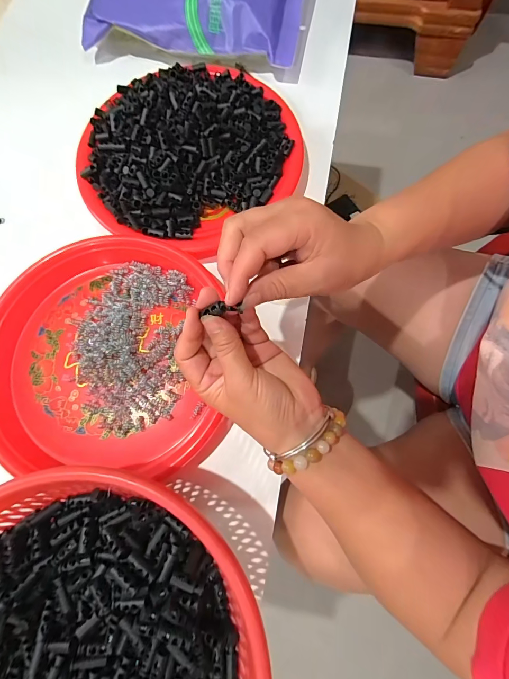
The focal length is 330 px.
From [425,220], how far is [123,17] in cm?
46.5

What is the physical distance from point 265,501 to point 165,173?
354 mm

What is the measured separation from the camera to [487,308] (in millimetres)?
400

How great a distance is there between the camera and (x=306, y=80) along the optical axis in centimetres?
43.3

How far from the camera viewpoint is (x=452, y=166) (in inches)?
11.56

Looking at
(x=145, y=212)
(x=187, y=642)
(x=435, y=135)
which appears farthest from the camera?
(x=435, y=135)

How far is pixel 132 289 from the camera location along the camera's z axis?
351 millimetres

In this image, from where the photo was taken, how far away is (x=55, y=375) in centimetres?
33.7

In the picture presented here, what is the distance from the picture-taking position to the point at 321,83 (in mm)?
438

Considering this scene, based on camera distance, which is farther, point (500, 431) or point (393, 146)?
point (393, 146)

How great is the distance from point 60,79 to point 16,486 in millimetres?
520

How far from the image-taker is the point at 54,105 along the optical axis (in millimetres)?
435

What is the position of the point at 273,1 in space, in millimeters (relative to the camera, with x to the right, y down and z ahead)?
(25, -436, 420)

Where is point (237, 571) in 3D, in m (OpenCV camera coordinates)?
(-0.011, 0.152, 0.213)

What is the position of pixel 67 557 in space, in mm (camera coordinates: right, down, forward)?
(-143, 167, 249)

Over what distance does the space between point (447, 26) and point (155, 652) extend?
148.9 centimetres

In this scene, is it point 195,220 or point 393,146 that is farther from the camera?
point 393,146

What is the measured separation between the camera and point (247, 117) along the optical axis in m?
0.376

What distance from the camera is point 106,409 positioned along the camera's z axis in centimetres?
32.4

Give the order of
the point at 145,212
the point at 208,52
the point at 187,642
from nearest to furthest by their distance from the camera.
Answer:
1. the point at 187,642
2. the point at 145,212
3. the point at 208,52

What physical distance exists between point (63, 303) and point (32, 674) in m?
0.310

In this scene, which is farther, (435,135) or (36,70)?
(435,135)

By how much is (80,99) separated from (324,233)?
0.447 metres
